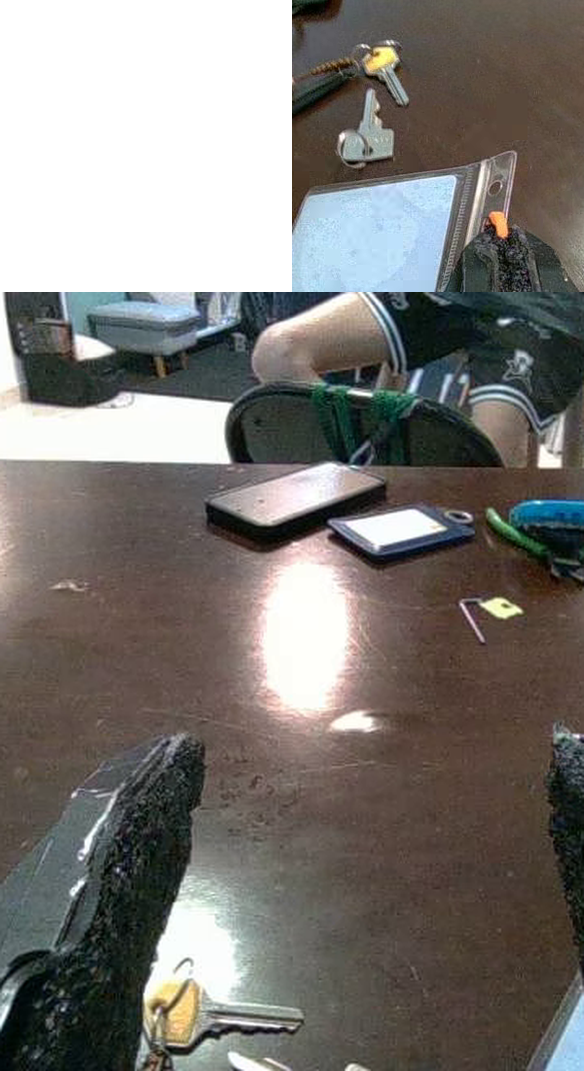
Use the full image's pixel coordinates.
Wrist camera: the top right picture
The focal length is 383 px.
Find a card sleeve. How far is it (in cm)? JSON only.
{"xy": [382, 247], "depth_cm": 13.9}
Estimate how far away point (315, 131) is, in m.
0.23
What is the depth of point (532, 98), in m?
0.21
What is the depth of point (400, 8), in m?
0.27
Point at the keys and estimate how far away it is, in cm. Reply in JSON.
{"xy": [370, 105], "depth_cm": 22.7}
